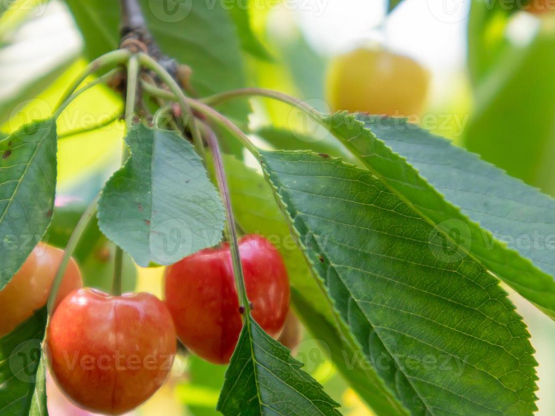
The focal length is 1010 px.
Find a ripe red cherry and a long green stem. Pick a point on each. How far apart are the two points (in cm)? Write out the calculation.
Ripe red cherry: at (110, 350), depth ~ 15.6 cm
Long green stem: at (124, 156), depth ~ 17.3 cm
Difference across the image ~ 3.1 cm
Depth difference = 17.3 - 15.6 = 1.7 cm
Total distance = sqrt(difference across the image**2 + depth difference**2) = sqrt(3.1**2 + 1.7**2) = 3.5 cm
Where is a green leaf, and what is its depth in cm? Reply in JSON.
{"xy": [524, 245], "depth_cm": 15.3}
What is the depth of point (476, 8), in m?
0.25
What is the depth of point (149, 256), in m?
0.13
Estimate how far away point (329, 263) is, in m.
0.15
